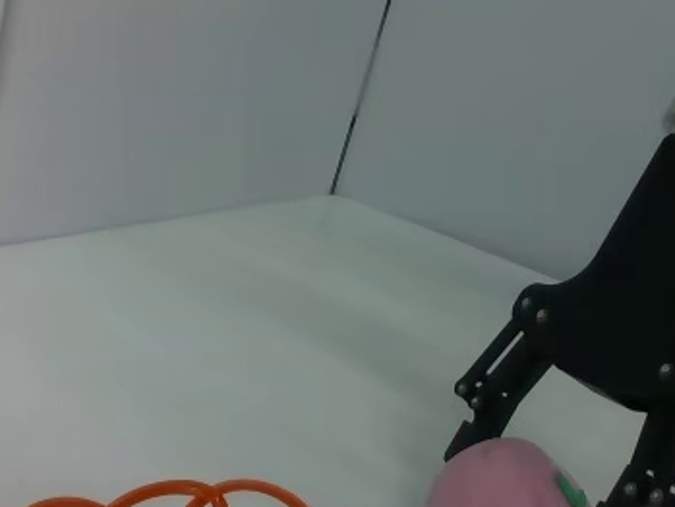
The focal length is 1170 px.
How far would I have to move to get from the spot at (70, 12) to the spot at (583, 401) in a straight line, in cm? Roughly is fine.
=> 34 centimetres.
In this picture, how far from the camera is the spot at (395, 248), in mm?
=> 847 millimetres.
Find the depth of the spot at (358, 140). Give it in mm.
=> 944 millimetres.
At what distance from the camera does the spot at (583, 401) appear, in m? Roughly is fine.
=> 0.65 metres.
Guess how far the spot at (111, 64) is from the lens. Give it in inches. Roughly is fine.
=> 25 inches.
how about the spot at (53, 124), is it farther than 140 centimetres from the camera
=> No.
